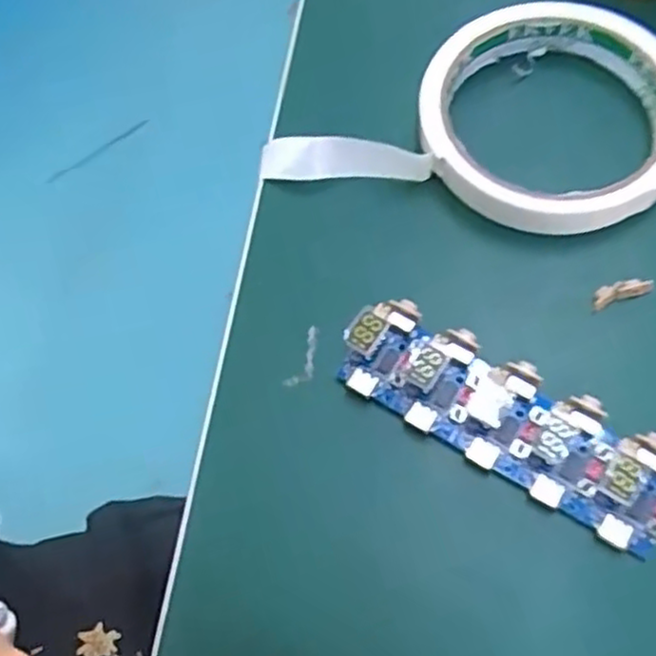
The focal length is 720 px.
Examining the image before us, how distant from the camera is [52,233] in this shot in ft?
4.461

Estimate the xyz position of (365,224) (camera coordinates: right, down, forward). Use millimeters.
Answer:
(14, -38, 263)

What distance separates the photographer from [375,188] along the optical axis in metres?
0.265

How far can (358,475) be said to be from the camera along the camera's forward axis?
235 mm

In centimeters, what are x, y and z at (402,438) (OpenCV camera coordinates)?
(2.4, 3.6, 23.2)

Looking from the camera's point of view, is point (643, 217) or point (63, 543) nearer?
point (643, 217)

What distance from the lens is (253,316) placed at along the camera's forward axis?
0.847 ft

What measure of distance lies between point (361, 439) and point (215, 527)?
0.054 m

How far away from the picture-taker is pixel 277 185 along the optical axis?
26.9 centimetres

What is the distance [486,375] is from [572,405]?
28mm

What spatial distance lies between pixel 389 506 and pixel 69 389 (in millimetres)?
1262

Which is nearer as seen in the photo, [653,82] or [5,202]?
[653,82]

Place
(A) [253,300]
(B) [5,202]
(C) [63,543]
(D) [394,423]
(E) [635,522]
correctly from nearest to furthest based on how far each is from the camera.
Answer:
(E) [635,522] < (D) [394,423] < (A) [253,300] < (C) [63,543] < (B) [5,202]

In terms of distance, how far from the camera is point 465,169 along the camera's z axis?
0.249 m

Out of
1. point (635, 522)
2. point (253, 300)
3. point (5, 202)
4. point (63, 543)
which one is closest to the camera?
point (635, 522)

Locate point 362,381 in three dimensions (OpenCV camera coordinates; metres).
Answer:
(0.011, 0.017, 0.232)

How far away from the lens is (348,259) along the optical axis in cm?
26.0

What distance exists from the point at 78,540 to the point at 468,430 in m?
0.286

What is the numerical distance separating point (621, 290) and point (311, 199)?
4.47 inches

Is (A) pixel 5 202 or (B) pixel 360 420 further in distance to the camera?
(A) pixel 5 202

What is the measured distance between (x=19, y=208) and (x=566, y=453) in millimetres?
1339

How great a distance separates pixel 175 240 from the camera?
1.400 meters

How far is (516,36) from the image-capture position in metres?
0.275
